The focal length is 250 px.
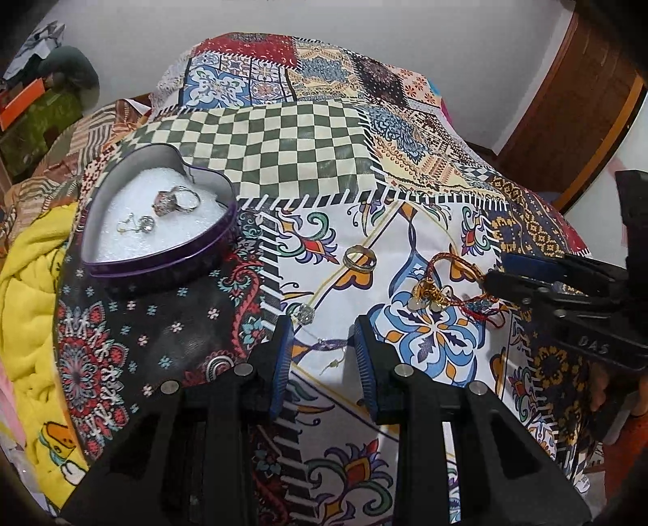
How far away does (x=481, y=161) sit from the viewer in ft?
1.51

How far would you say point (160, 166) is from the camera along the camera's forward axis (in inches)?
5.33

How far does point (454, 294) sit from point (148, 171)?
0.24 meters

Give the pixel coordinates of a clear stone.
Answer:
(307, 314)

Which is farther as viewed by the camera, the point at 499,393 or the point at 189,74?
the point at 189,74

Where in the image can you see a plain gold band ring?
(359, 261)

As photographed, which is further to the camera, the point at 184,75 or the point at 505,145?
the point at 505,145

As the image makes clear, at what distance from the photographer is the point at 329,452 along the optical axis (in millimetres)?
89

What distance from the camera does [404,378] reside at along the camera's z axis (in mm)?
69

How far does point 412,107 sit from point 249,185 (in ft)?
1.82

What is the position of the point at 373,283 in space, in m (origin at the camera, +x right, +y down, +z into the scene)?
(0.030, 0.014, 0.153)

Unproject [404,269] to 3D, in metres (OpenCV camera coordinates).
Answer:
(0.054, 0.006, 0.162)

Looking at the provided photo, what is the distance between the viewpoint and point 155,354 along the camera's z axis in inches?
3.88

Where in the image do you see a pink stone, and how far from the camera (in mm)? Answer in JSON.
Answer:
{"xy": [172, 200], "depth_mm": 122}

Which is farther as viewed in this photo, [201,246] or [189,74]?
[189,74]

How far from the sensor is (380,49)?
97.9 cm

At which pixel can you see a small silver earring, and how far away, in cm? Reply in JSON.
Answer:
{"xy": [140, 223], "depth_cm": 11.3}

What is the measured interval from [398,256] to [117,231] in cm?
18.2

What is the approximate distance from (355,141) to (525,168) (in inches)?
83.27

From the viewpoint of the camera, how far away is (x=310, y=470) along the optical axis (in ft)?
0.27

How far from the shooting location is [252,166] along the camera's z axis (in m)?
0.18
